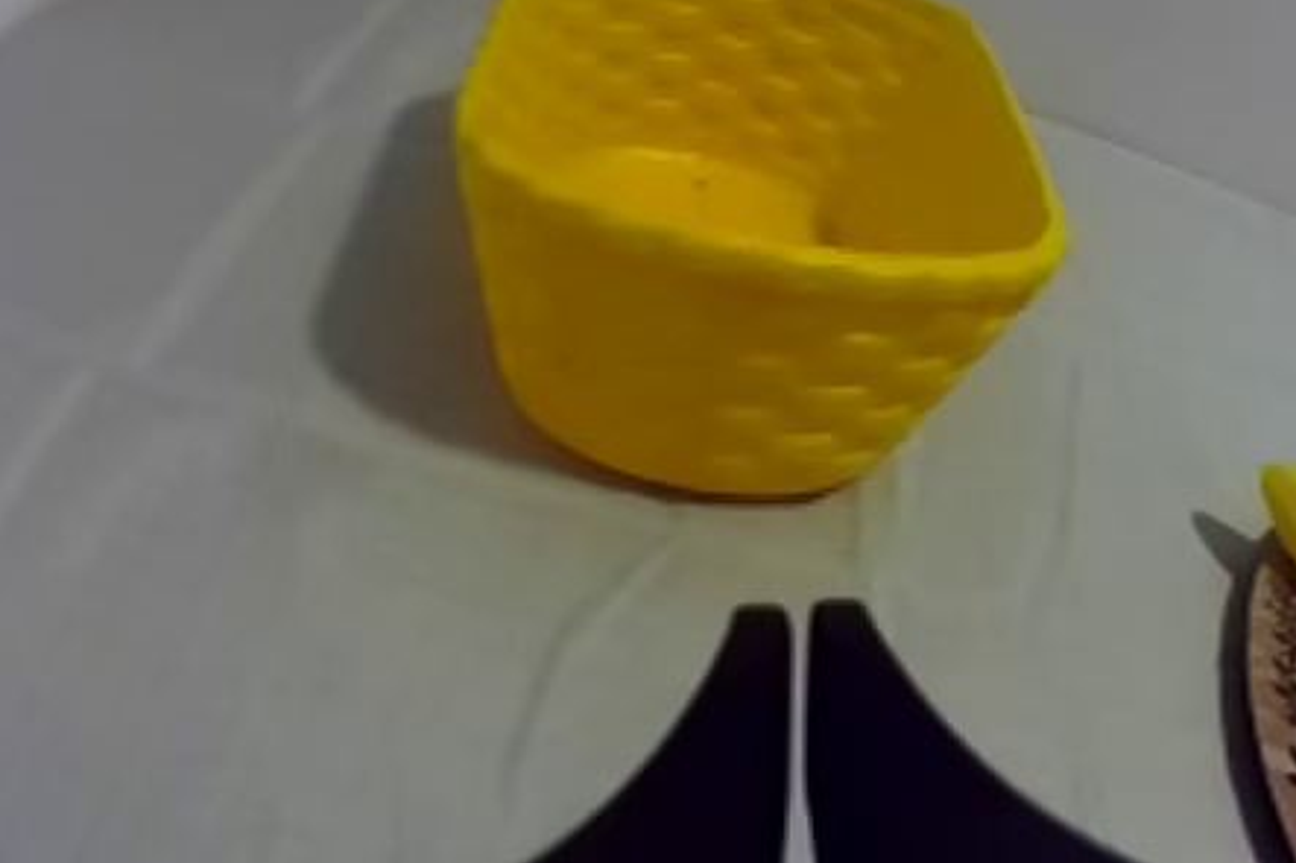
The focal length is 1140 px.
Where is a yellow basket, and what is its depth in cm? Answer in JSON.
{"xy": [671, 308], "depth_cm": 30.0}
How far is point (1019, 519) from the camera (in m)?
0.423
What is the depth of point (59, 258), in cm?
37.4
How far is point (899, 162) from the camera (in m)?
0.476
